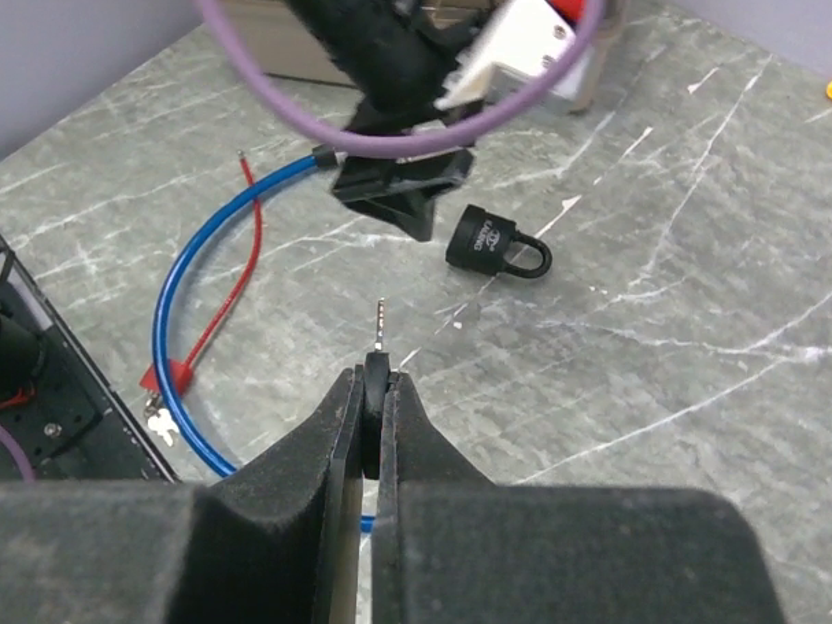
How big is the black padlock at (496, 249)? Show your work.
Actual size ≈ 8.7 cm
Endpoints: (455, 232), (547, 270)
Size in pixels = √((547 − 455)² + (270 − 232)²) = 100 px
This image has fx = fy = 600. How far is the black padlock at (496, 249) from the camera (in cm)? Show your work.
Distance = focal length × actual size ÷ size in pixels = 600 × 8.7 ÷ 100 = 52.2 cm
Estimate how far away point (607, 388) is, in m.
0.48
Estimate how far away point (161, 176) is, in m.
0.63
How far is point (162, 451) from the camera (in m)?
0.49
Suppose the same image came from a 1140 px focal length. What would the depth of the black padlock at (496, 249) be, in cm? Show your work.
Distance = focal length × actual size ÷ size in pixels = 1140 × 8.7 ÷ 100 = 99.2 cm
